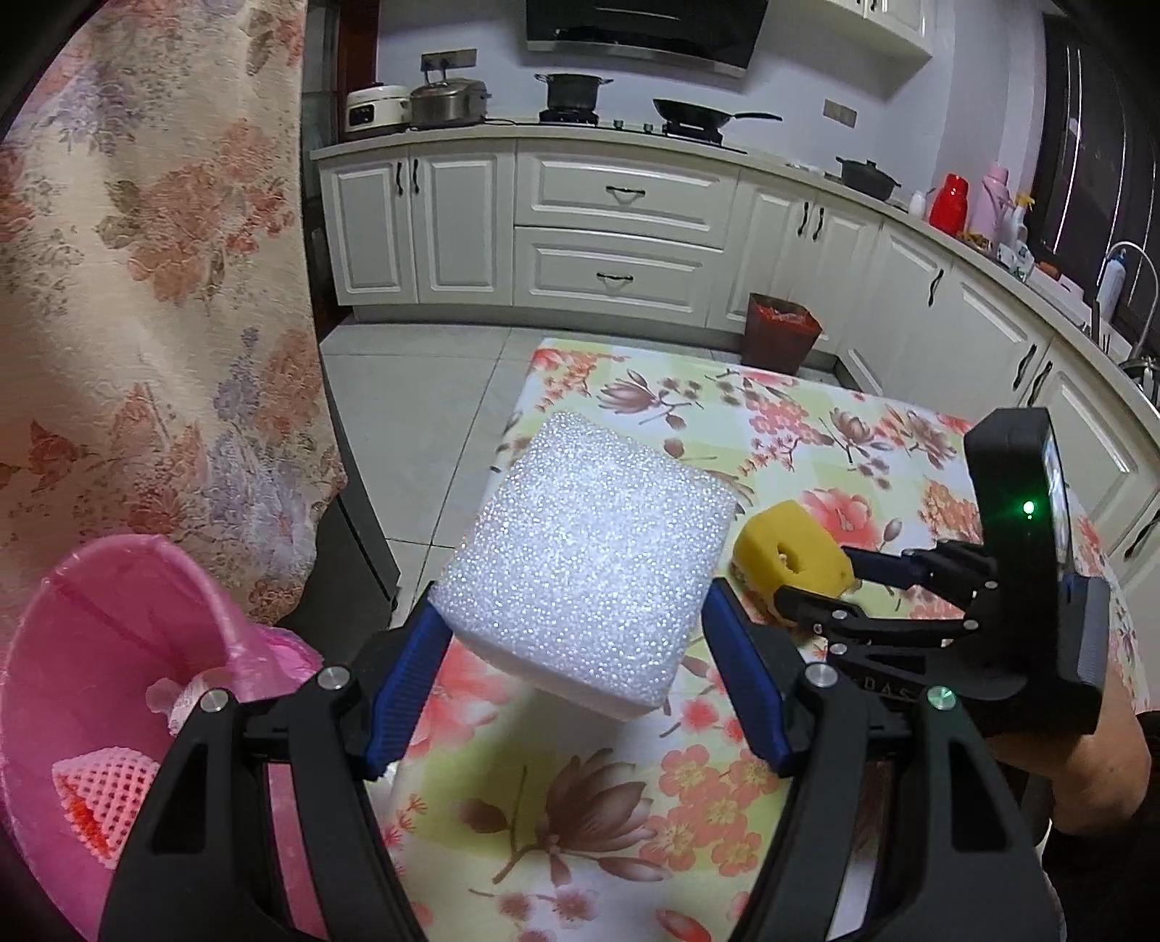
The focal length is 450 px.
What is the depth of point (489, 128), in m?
1.093
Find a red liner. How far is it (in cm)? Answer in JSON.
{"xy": [780, 334], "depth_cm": 134.7}
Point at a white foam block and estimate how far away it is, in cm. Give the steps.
Position in the image: (588, 566)
Edge pixels: (478, 516), (699, 614)
Size in pixels = √((699 − 478)² + (614 − 516)²) = 242 px
Physical size ≈ 6.0 cm
Depth = focal length × physical size ÷ size in pixels = 450 × 6.0 ÷ 242 = 11.2 cm
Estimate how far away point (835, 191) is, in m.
1.112
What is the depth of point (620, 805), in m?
0.157
